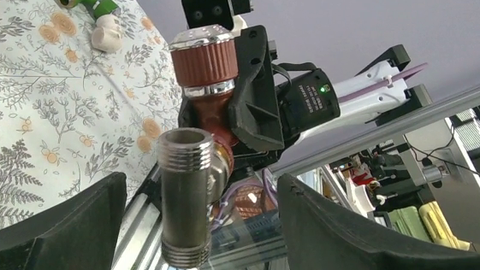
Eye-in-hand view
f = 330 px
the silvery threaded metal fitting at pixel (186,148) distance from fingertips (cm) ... 4.1
